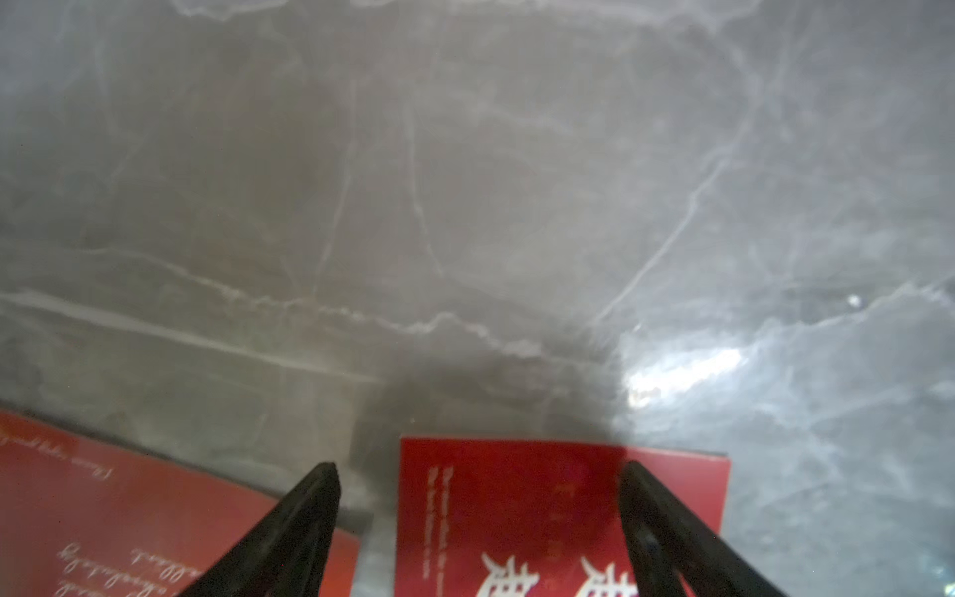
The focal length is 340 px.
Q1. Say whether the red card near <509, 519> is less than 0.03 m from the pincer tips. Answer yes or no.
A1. Yes.

